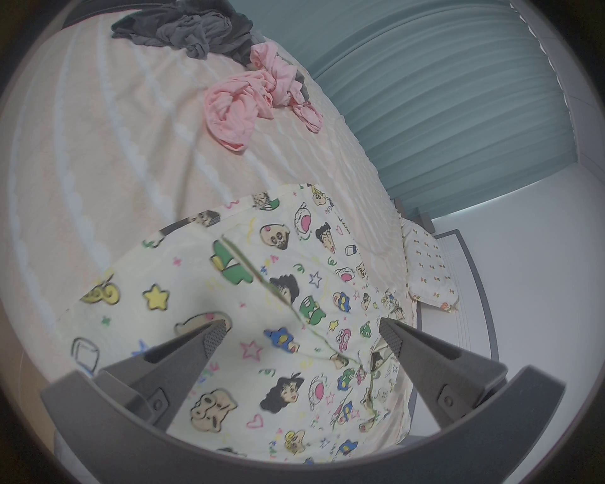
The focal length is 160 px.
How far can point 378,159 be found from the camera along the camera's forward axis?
1.26 meters

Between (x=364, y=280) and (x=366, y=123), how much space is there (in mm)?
1341

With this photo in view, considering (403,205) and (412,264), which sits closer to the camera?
(412,264)

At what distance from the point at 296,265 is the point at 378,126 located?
143.2 cm

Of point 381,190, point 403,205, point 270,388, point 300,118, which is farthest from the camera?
point 403,205

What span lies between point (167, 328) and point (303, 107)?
1.944 ft

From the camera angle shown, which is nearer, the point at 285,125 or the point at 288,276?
the point at 288,276

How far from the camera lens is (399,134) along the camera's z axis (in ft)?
3.45

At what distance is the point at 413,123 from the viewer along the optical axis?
95.0 cm

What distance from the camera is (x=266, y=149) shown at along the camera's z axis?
263 millimetres

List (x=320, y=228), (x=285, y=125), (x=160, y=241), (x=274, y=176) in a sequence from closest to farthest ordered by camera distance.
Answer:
(x=160, y=241) → (x=274, y=176) → (x=320, y=228) → (x=285, y=125)

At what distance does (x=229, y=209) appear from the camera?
0.598ft

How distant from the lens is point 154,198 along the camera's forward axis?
0.12 meters

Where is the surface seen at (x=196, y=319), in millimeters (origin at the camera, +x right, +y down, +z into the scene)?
(-94, 69, 122)

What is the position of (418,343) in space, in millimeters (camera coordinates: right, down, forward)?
(50, 43, 53)

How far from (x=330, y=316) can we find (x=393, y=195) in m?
1.62

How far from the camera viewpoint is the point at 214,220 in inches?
6.51

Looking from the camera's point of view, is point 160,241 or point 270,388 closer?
point 160,241

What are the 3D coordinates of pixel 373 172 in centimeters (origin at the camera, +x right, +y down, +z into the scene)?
(46.3, -45.0, 95.7)

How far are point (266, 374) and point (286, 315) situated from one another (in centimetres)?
7.2

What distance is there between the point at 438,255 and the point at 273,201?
1273mm

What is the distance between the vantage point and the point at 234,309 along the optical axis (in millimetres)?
146

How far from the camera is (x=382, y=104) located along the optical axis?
0.95 meters
